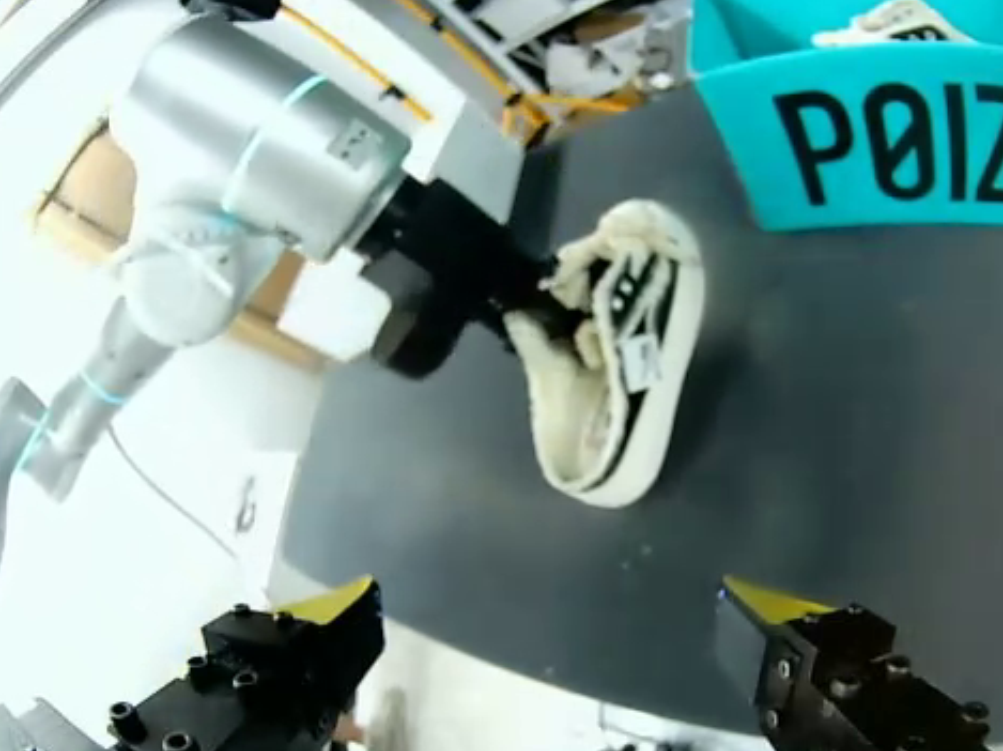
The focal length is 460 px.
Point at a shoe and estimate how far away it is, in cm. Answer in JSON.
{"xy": [627, 259], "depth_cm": 28.5}
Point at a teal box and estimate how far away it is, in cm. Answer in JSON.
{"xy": [865, 142], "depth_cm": 19.8}
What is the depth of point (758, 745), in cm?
66.2
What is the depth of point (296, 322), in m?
0.623
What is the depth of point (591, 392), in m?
0.327
